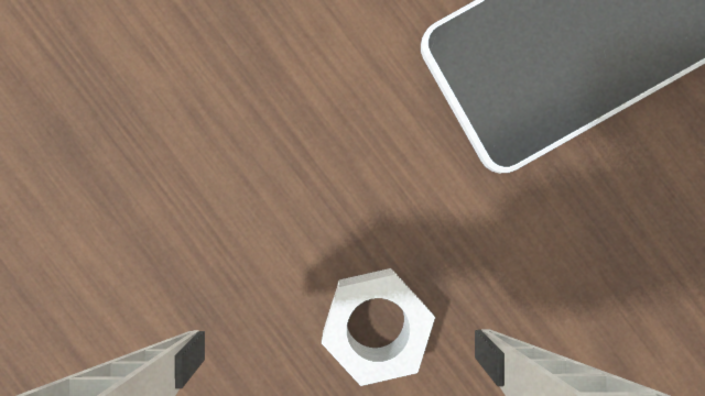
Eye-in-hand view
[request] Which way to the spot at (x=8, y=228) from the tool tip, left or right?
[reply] left
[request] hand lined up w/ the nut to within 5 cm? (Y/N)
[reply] Y
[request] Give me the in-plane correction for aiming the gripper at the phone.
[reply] right: 8.8 cm, up: 9.7 cm
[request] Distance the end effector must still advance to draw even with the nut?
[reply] approximately 4.9 cm
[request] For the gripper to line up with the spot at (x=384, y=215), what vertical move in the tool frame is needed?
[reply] up: 3.6 cm
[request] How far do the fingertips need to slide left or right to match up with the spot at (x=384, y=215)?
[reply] right: 1.9 cm
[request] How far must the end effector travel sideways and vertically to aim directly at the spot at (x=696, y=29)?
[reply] right: 14.6 cm, up: 11.3 cm
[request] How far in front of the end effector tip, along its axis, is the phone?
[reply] approximately 5.8 cm
